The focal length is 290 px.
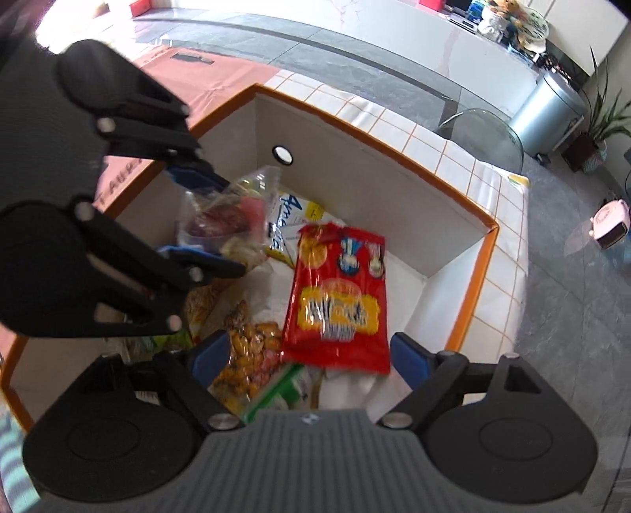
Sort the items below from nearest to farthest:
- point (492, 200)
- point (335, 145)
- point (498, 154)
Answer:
point (335, 145) < point (492, 200) < point (498, 154)

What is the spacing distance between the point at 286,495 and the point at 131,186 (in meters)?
0.19

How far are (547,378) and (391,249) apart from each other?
2.870 ft

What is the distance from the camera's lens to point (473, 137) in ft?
3.34

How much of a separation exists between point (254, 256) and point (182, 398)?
0.386 feet

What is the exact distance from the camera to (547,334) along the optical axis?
0.73 m

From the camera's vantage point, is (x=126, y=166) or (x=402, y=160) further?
(x=126, y=166)

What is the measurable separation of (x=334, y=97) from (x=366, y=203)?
22.1cm

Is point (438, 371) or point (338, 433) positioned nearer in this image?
point (338, 433)

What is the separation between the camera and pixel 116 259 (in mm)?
101

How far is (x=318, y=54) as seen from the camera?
1.10 m

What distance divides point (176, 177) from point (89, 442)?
141mm

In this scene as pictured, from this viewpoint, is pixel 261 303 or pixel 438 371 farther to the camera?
pixel 261 303

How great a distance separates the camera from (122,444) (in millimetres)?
40

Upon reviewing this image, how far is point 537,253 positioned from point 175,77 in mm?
1173

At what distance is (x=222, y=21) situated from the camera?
1197 mm

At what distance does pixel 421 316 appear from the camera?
23.2 cm

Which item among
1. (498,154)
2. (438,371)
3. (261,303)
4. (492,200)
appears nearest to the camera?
(438,371)

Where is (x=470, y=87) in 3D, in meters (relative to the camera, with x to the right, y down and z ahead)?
(0.810, -0.908, 1.144)

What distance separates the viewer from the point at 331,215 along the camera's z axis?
0.30 metres

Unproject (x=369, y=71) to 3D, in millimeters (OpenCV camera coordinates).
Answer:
(257, -861, 1089)

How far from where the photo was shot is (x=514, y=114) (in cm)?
111.5

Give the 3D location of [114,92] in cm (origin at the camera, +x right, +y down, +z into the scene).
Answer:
(-9.1, -8.0, 9.7)
